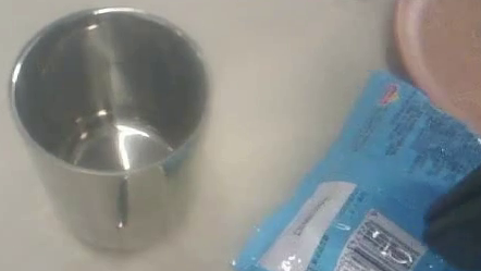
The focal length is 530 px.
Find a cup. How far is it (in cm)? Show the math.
Location: (110, 85)
Edge pixels: (75, 13), (169, 228)
Size in the image = √((169 - 75)² + (228 - 13)²) = 235 px
Actual size ≈ 9.3 cm
Distance from the camera = focal length × actual size / size in the image = 530 × 9.3 / 235 = 21.0 cm
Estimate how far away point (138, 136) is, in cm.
23.9
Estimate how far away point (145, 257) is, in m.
0.233
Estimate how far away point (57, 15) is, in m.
0.295
